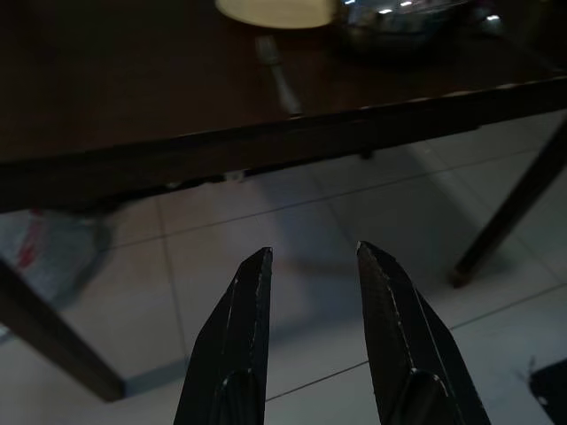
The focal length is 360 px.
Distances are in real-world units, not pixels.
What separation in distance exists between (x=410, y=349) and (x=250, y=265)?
46mm

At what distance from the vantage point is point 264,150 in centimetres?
39.6

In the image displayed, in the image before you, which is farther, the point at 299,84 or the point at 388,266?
the point at 299,84

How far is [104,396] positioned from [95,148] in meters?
0.67

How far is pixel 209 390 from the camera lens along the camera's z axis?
64 millimetres

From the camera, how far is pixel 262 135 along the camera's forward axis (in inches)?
15.12

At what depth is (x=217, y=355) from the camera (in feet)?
0.23

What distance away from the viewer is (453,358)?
2.81 inches

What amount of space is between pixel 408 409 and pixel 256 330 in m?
0.03

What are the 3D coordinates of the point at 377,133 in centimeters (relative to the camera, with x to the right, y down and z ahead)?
(10.8, -9.6, 43.6)

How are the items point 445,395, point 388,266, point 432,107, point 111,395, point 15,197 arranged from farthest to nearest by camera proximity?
1. point 111,395
2. point 432,107
3. point 15,197
4. point 388,266
5. point 445,395

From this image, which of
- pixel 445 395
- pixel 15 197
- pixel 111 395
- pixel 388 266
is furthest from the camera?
pixel 111 395

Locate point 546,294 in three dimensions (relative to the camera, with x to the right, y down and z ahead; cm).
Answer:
(72.8, 23.0, 102.3)

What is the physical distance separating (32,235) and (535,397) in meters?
1.29

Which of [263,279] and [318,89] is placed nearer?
[263,279]

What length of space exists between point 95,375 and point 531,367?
1.01 m

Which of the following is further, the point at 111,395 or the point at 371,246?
the point at 111,395

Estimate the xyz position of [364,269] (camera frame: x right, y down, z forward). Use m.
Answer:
(0.021, 0.016, 0.100)

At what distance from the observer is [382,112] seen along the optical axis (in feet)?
1.40

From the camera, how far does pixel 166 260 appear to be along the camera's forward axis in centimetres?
105.8

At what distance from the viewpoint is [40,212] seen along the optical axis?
0.95 metres

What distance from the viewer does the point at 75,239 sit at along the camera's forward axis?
1.01 meters

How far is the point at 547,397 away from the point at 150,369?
0.95 meters
